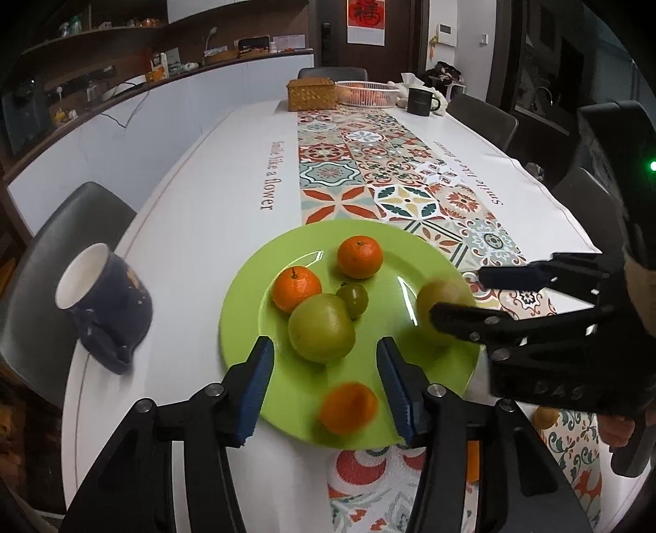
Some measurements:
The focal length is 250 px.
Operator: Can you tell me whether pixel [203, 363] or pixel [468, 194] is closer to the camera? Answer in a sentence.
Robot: Between pixel [203, 363] and pixel [468, 194], the one more in the foreground is pixel [203, 363].
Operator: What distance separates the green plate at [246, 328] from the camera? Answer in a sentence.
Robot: The camera is separated from the green plate at [246, 328] by 194 mm.
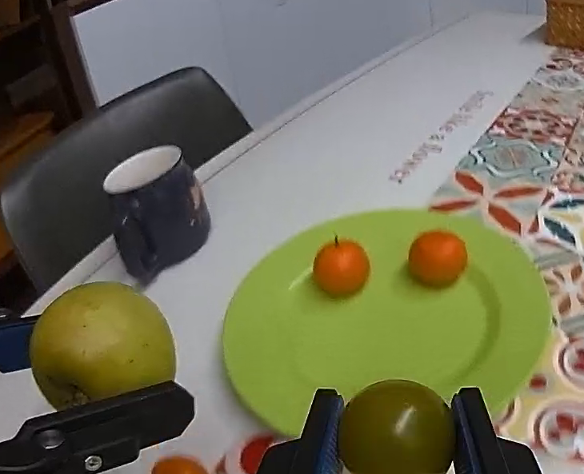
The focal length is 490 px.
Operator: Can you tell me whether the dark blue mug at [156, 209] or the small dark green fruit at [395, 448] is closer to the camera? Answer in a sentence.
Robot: Between the dark blue mug at [156, 209] and the small dark green fruit at [395, 448], the one more in the foreground is the small dark green fruit.
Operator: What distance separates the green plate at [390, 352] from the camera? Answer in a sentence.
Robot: The camera is separated from the green plate at [390, 352] by 303 mm.
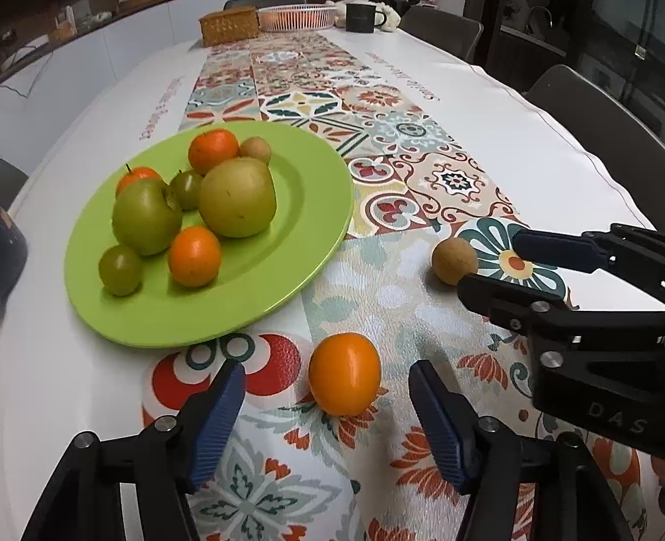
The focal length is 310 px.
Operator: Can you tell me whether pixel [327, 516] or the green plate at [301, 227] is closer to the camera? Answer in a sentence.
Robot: Between pixel [327, 516] and the green plate at [301, 227], the one more in the foreground is pixel [327, 516].
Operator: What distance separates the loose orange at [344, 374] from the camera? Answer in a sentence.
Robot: The camera is separated from the loose orange at [344, 374] by 116 mm.
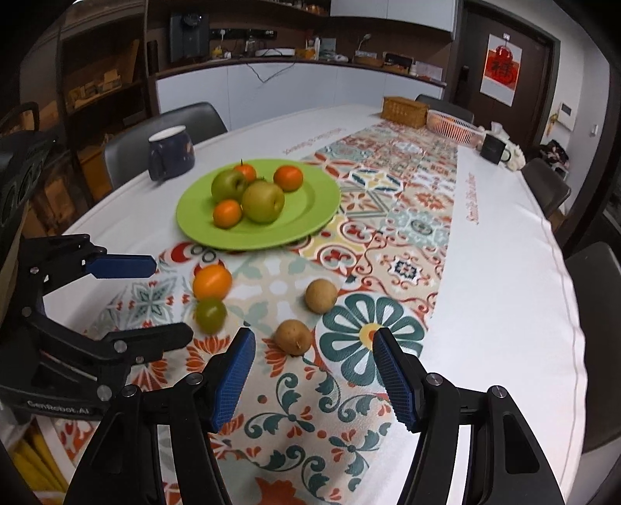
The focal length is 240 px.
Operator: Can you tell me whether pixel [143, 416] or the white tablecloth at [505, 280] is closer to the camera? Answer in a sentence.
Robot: Between pixel [143, 416] and the white tablecloth at [505, 280], the one more in the foreground is pixel [143, 416].
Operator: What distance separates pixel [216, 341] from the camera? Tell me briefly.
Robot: The camera is separated from pixel [216, 341] by 181 mm.
